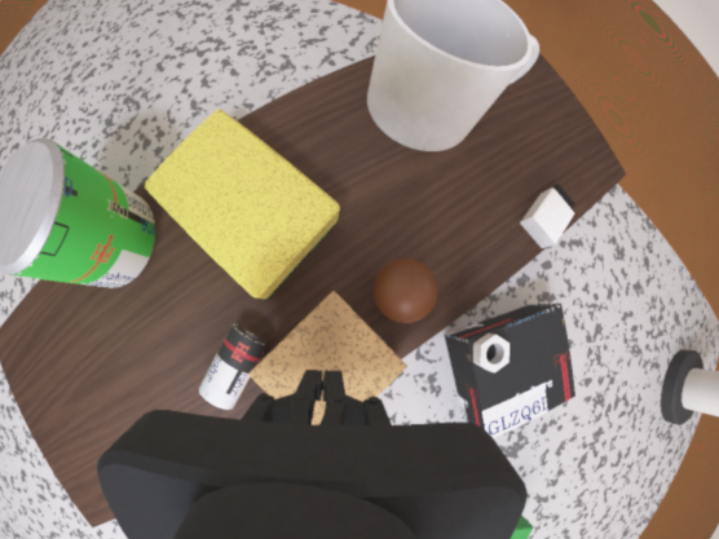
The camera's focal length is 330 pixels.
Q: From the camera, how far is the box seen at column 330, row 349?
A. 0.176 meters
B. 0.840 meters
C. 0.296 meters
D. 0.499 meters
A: A
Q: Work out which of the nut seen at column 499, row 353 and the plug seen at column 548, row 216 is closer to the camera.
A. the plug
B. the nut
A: B
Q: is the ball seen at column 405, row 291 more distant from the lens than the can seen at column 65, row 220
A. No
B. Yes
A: B
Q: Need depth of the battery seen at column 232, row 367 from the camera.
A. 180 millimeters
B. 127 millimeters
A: A
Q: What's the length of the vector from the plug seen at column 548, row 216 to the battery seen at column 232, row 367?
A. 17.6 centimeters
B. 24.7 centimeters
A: B
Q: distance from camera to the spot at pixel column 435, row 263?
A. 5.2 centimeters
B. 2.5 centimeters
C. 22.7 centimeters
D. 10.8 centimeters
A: C
